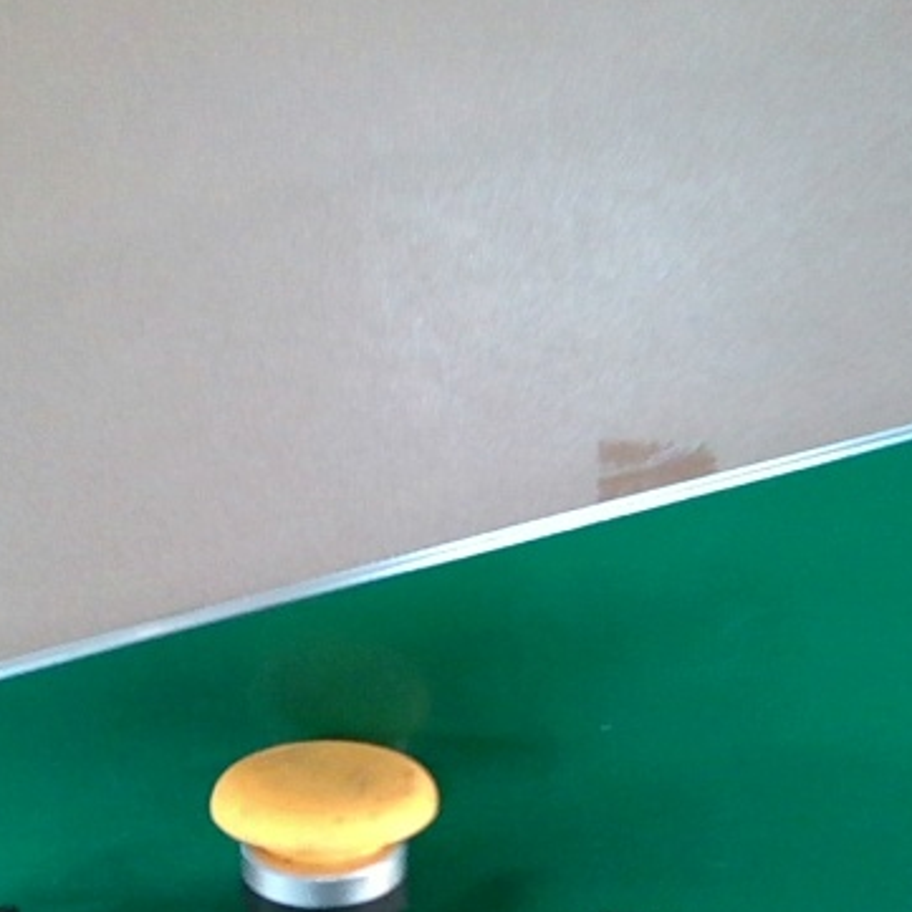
1. Where along the depth axis is the yellow button seen at (x=327, y=812), counting from the camera? (in cm) Round it. Answer in JSON.
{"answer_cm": 16}
2. I'm curious how wide the yellow button seen at (x=327, y=812) is. (in cm) Round it. Answer in JSON.
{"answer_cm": 4}
